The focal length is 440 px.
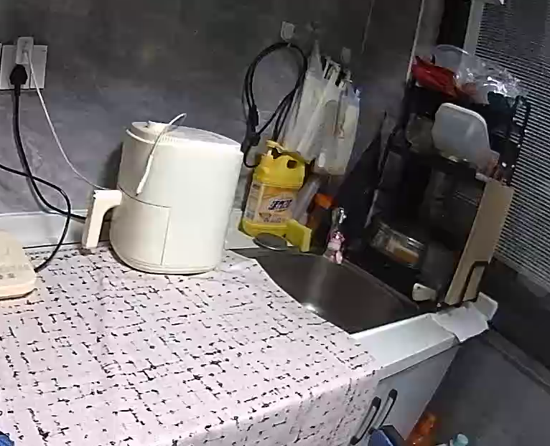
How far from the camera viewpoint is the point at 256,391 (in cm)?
54.6

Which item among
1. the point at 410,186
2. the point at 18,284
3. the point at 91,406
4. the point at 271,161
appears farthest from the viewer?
the point at 410,186

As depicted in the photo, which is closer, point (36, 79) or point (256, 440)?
point (256, 440)

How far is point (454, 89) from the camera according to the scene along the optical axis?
1.01 metres

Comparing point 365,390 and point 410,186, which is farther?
point 410,186

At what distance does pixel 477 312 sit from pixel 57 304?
1.00 metres

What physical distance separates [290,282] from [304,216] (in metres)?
0.23

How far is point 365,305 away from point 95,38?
85.0cm

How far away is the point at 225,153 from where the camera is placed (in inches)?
29.93

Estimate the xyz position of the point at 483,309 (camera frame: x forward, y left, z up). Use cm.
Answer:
(107.9, -56.8, -20.1)

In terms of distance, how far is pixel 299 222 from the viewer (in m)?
1.16

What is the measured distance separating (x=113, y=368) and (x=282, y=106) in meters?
0.81

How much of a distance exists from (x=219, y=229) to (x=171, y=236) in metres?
0.10

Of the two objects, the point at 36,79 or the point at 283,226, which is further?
the point at 283,226

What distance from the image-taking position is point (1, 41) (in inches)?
25.02

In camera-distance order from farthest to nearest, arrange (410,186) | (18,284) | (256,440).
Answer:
(410,186) → (18,284) → (256,440)

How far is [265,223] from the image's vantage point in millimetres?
1126

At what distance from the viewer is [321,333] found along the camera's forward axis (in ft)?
2.42

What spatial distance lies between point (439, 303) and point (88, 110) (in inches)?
33.73

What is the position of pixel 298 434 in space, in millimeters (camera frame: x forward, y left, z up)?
(592, -43, -304)

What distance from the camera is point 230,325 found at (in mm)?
689

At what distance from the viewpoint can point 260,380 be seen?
57.0cm

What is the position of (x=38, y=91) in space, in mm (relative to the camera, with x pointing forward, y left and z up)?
(716, 421, 266)
